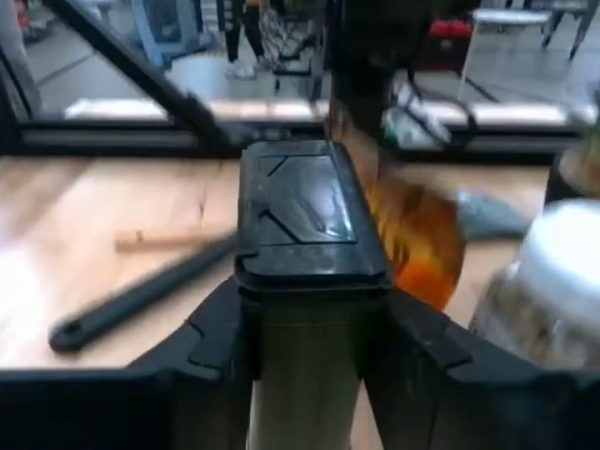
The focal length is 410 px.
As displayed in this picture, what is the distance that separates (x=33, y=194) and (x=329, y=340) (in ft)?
1.122

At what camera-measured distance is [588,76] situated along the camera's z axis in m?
3.328

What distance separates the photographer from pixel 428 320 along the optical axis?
7.7cm

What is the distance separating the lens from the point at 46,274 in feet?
0.815

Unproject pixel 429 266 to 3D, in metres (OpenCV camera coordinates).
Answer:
(0.045, 0.015, 0.145)

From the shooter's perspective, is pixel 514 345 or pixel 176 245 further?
pixel 176 245

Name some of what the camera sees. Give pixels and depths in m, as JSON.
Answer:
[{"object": "dark squarish tin", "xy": [308, 225], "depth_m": 0.091}]

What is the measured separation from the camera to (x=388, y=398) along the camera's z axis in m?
0.081

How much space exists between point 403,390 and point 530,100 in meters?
3.423

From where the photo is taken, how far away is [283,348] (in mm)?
85

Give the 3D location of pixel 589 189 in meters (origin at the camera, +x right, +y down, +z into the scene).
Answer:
(0.164, -0.020, 0.244)

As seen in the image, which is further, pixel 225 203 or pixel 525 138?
pixel 525 138

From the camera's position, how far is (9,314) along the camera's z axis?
0.220m

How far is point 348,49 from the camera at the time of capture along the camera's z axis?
34.1 cm

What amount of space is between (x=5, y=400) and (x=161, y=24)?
88.88 inches

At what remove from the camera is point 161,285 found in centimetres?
23.2

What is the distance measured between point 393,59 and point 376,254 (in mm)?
308

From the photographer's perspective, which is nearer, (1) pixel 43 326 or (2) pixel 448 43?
(1) pixel 43 326
